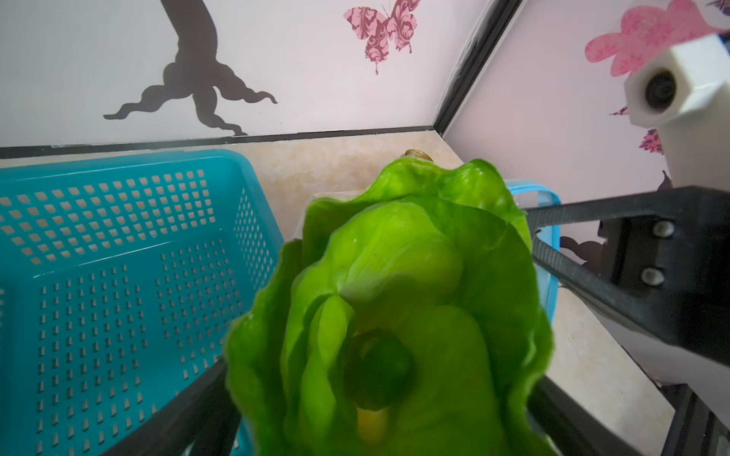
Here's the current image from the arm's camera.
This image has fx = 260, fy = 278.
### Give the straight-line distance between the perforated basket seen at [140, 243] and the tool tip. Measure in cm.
35.0 centimetres.

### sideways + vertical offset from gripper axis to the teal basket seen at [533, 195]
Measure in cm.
In the end effector's frame, pointing the fingers straight at the teal basket seen at [533, 195] calls for a shift of 9.8 centimetres to the right and 3.1 centimetres up.

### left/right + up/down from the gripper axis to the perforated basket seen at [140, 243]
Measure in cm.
Move the gripper 27.3 centimetres to the left and 7.7 centimetres down.

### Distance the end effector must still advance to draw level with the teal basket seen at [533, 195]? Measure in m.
It's 0.077 metres.

